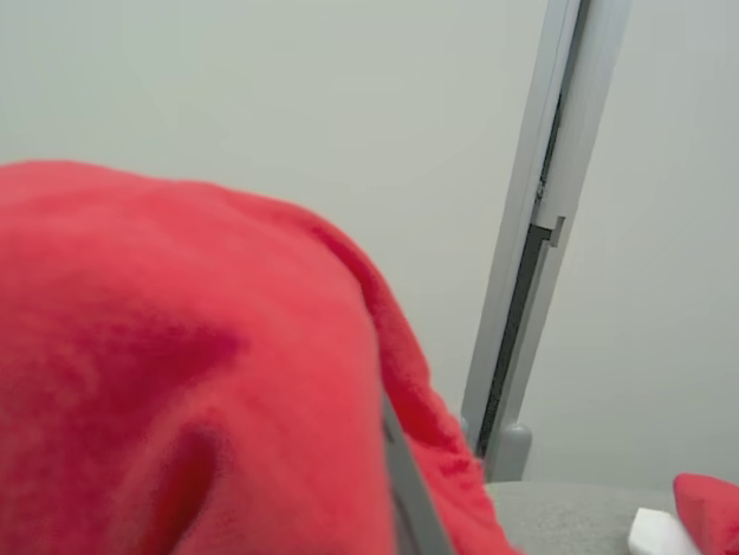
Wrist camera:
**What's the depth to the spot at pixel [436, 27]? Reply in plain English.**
Approximately 596 mm.

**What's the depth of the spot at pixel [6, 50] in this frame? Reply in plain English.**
595 mm, roughly.

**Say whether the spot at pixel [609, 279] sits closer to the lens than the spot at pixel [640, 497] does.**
no

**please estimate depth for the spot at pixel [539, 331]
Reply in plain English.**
The camera is 692 mm from the spot at pixel [539, 331].

